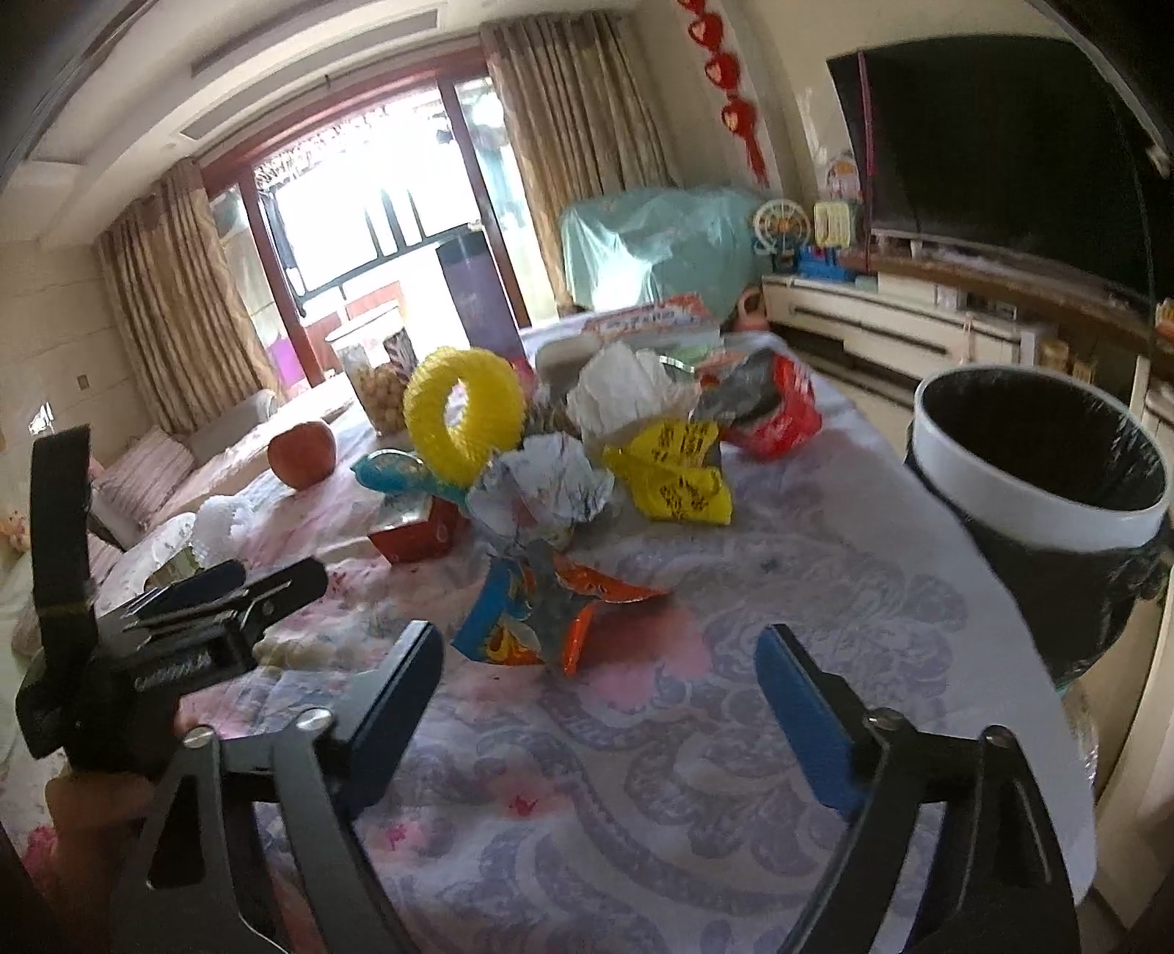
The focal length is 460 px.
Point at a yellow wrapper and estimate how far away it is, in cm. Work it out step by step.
Pixel: (666, 478)
Opposite edges: (665, 518), (671, 420)
Apparent span = sqrt((671 - 665)^2 + (518 - 420)^2) = 98 px
True span ≈ 5.1 cm
Distance from the camera = focal length * true span / apparent span = 460 * 5.1 / 98 = 23.9 cm
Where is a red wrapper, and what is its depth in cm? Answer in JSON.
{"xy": [797, 419], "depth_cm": 22.8}
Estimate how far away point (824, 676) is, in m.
0.082
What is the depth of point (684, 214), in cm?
163.6
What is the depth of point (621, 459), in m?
0.239
